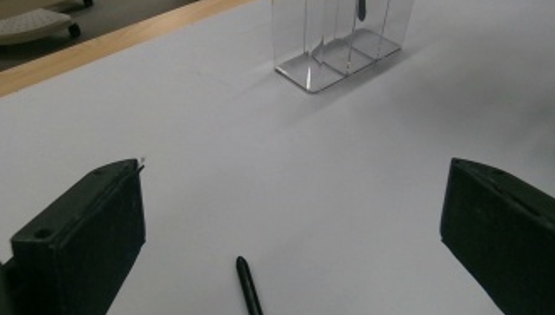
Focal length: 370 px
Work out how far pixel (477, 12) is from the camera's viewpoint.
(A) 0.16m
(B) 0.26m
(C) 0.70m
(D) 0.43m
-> (D) 0.43m
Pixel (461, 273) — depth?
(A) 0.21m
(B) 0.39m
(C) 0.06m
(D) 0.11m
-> (A) 0.21m
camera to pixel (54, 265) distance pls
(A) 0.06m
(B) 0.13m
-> (A) 0.06m
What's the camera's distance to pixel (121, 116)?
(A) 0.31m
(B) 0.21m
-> (A) 0.31m
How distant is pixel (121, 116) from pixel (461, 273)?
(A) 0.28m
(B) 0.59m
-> (A) 0.28m
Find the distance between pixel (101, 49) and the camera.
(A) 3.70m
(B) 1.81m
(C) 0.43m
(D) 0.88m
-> (C) 0.43m
